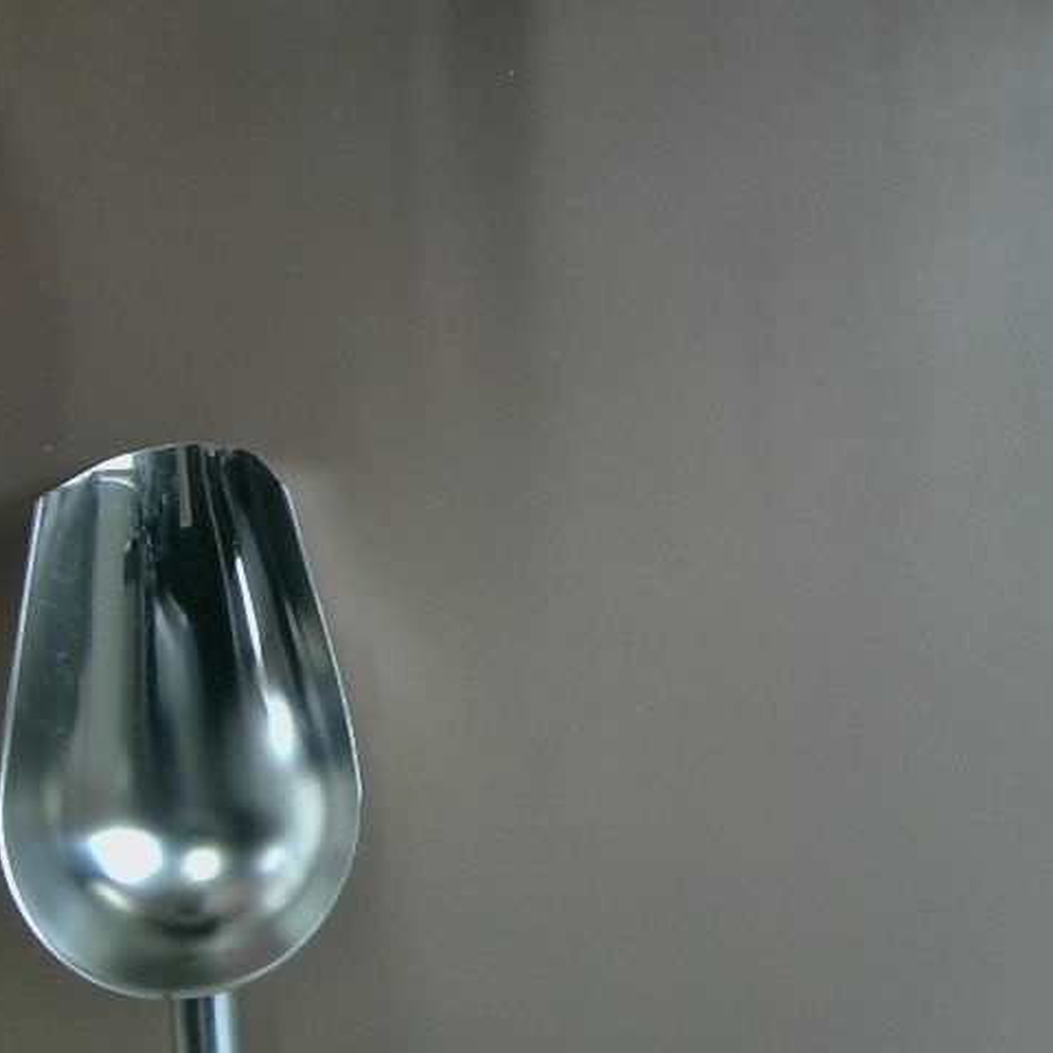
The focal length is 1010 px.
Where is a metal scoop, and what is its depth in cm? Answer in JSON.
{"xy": [180, 790], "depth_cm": 28.2}
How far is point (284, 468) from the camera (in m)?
0.299
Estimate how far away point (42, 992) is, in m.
0.315
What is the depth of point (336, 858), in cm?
28.6
